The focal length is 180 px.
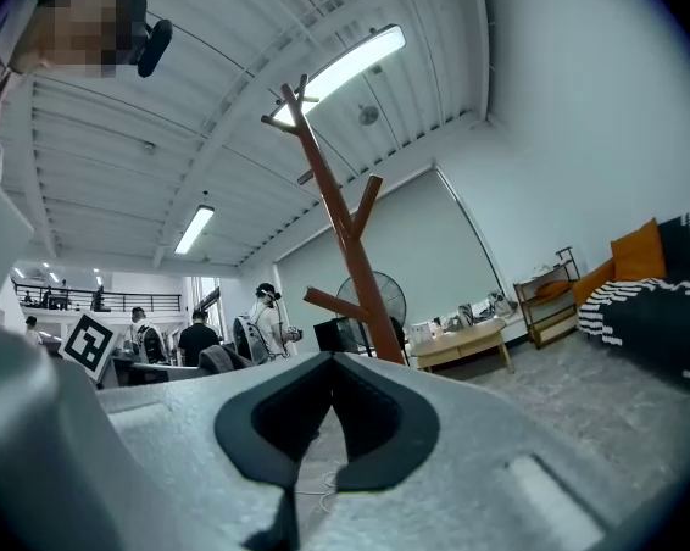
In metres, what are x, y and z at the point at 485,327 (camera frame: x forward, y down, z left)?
(1.584, 0.535, -1.413)

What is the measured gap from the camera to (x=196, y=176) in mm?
1459

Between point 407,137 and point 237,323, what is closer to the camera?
point 237,323

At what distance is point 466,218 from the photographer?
2114 millimetres

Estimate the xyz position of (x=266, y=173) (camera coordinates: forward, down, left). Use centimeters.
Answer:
(199.4, -126.8, 98.0)

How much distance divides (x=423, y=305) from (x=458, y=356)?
944 mm

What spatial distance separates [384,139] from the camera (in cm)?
203.5

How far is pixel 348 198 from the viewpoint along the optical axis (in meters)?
2.740

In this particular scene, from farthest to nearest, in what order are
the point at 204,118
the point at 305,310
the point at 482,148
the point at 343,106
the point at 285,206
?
the point at 305,310
the point at 285,206
the point at 482,148
the point at 343,106
the point at 204,118

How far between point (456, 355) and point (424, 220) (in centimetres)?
174.9

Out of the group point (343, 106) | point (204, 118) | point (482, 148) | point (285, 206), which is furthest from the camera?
point (285, 206)

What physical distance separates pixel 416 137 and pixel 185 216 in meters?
3.471

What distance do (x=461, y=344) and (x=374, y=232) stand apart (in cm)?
191.3

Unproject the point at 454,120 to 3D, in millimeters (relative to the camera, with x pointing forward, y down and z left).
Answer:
(1897, -2174, -1580)

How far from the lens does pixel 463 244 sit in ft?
7.004

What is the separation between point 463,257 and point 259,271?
373.6cm

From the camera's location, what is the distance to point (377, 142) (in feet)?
6.738

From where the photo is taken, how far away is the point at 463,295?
212.1cm

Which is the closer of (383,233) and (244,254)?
(383,233)

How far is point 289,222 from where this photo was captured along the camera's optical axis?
3.226 meters

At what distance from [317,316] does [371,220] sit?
6.212 feet

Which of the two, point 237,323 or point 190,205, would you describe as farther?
point 190,205

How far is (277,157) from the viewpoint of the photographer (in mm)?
1835
